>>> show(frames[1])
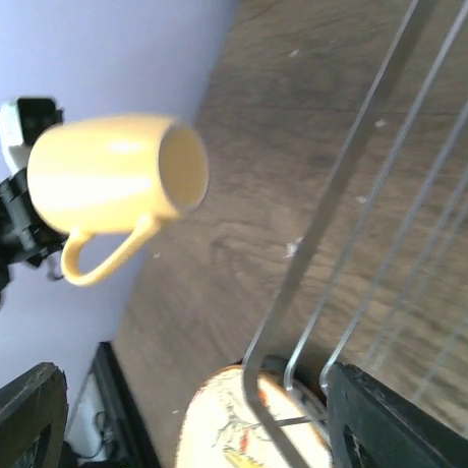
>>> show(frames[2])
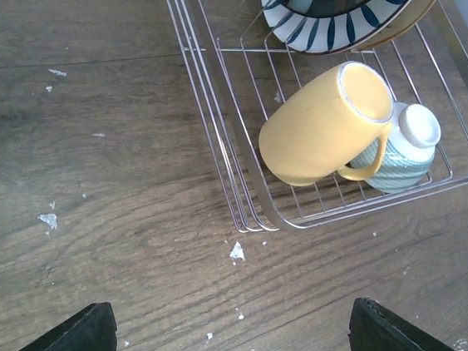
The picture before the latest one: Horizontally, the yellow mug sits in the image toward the left.
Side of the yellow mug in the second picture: right.
